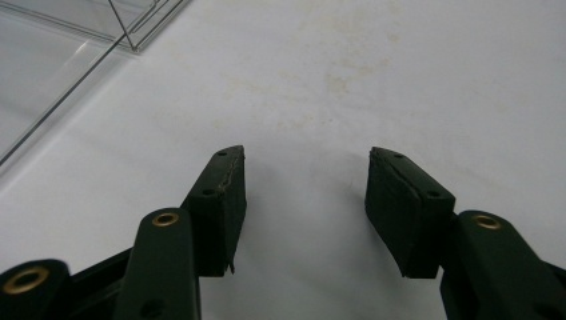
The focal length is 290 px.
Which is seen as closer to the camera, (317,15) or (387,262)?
(387,262)

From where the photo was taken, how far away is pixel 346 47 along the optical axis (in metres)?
0.165

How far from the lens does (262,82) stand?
0.495 ft

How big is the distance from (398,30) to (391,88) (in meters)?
0.048

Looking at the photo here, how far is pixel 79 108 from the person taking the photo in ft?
0.454

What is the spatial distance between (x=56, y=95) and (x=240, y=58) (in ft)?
0.305

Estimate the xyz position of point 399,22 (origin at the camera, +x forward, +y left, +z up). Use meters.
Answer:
(0.176, -0.072, 0.084)

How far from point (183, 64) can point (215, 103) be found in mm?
33

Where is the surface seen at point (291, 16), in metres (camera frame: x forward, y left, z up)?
(0.177, -0.006, 0.088)

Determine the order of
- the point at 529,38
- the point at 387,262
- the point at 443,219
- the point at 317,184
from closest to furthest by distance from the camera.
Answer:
1. the point at 443,219
2. the point at 387,262
3. the point at 317,184
4. the point at 529,38

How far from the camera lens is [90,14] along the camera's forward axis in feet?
0.564

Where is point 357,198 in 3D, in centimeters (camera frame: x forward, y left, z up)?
(11.1, -2.9, -1.5)

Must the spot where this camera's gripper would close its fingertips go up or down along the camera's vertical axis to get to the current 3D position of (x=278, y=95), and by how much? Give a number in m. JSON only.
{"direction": "up", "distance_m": 0.039}

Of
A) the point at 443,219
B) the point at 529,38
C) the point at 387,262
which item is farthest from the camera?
the point at 529,38

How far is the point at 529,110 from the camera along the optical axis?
14.6 centimetres

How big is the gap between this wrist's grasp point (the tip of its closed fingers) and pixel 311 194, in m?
0.013

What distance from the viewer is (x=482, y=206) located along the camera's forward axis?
11.1 cm

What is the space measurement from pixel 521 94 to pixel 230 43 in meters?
0.159

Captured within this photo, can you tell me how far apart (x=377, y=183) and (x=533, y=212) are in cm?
8.0

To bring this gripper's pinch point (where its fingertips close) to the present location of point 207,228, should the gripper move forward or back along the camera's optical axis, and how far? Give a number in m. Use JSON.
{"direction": "back", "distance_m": 0.041}

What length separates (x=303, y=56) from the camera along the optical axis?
16.1 centimetres

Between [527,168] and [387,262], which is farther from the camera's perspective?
[527,168]

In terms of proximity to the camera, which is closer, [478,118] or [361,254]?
[361,254]

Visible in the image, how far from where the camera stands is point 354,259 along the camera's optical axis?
0.355 feet

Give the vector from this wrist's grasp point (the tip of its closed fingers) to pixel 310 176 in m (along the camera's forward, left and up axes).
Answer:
(0.014, -0.003, -0.001)

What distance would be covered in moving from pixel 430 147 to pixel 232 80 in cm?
10.2

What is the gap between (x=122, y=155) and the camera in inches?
5.05
